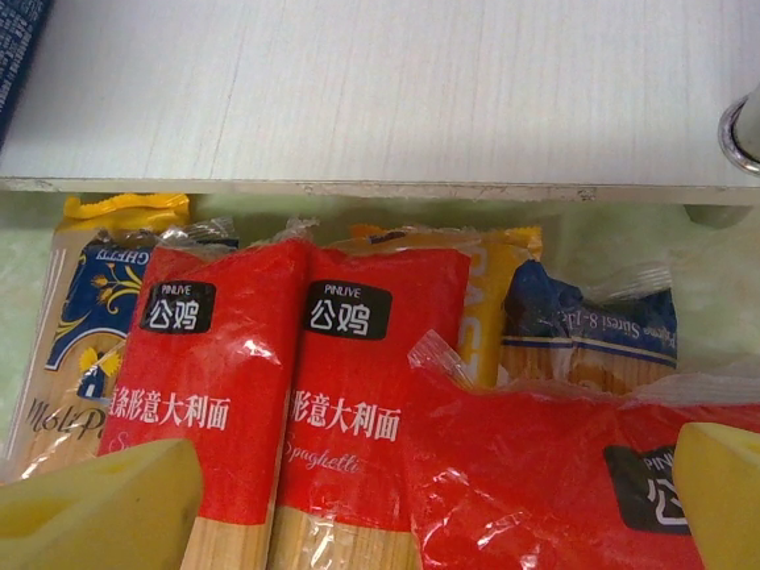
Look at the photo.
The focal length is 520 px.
(1) Would the wide red bag @ (208, 358) be right of centre in a horizontally flipped copy of this image?
Solution: yes
(2) Which word, right or left, makes 'the blue-topped packet @ (613, 345) is not to the ___ of the gripper' true from the camera's view?
Solution: left
